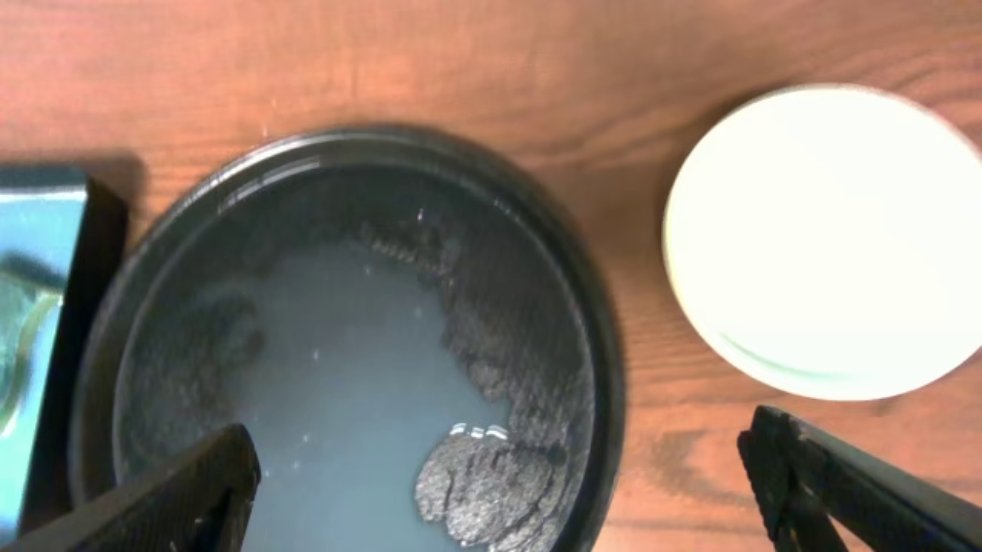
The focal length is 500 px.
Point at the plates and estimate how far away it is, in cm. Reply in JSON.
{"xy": [830, 230], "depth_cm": 31.5}
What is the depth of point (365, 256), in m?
0.347
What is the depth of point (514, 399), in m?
0.315
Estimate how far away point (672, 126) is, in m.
0.349
